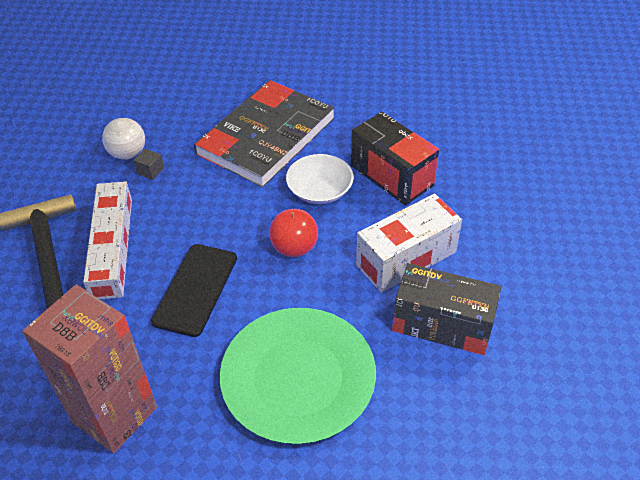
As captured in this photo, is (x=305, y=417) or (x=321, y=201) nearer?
(x=305, y=417)

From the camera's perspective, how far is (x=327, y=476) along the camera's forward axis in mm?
863

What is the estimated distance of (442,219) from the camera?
1.029 m

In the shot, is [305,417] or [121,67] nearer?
[305,417]

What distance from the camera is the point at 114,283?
1.013 m

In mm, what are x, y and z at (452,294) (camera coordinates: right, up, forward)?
(167, -69, 942)

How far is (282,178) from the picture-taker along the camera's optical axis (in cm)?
118.9

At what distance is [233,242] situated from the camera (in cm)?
110.2

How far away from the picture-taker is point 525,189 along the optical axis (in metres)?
1.166

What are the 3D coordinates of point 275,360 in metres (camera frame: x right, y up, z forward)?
(-0.057, -0.155, 0.962)

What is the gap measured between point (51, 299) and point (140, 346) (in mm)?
140

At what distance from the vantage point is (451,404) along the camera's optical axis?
92.2cm

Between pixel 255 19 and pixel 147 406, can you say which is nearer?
pixel 147 406

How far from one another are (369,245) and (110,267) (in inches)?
13.90

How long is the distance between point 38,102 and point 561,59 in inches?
37.49

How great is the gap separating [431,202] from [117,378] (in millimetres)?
488

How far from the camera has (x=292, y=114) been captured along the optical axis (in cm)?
125.7
